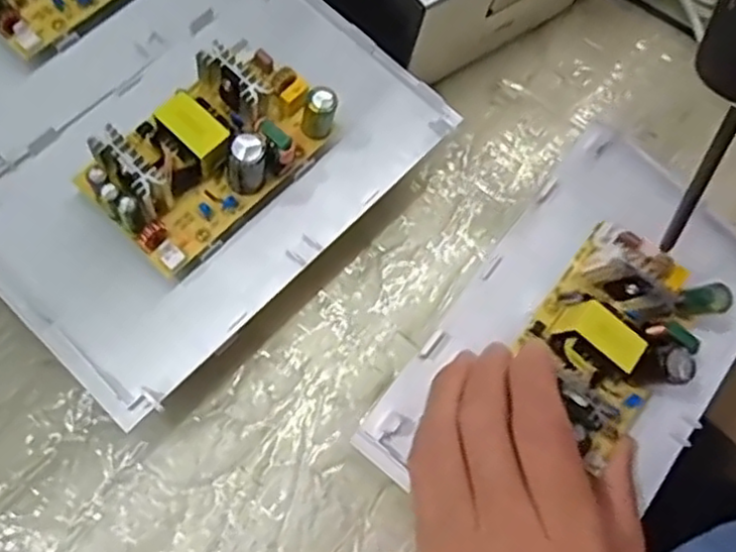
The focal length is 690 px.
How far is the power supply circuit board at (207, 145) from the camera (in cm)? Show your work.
Opposite edges: (117, 224), (292, 68)
True size ≈ 9.7 cm
Size in pixels = √((292 - 117)² + (224 - 68)²) = 234 px
Depth = focal length · true size / size in pixels = 690 · 9.7 / 234 = 28.6 cm
